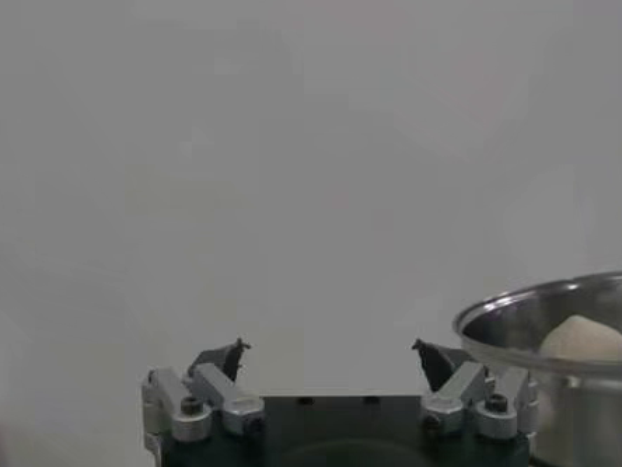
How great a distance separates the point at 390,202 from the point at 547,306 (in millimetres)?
231

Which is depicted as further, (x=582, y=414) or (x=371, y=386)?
(x=371, y=386)

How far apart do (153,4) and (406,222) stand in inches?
16.81

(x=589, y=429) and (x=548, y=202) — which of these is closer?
(x=589, y=429)

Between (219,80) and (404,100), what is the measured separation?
0.240 metres

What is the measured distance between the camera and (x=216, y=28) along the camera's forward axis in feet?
1.925

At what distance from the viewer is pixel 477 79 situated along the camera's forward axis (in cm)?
59.9

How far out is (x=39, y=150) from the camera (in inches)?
23.40

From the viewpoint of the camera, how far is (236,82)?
1.950 ft

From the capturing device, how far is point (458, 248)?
62.2 cm

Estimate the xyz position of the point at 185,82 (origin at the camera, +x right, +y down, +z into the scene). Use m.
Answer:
(-0.161, -0.193, 0.593)

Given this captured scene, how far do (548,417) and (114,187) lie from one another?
0.547 m

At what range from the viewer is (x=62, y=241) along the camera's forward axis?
606 millimetres

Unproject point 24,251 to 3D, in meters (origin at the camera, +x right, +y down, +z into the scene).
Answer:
(-0.382, 0.024, 0.605)

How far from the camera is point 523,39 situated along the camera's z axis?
595 millimetres

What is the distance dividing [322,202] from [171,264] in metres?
0.218

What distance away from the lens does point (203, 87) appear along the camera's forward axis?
594 mm

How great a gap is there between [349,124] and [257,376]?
36.3 centimetres

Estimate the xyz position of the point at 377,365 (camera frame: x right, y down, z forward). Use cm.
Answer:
(9.2, 18.3, 63.6)

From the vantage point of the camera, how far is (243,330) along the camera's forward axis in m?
0.626

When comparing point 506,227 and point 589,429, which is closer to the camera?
point 589,429
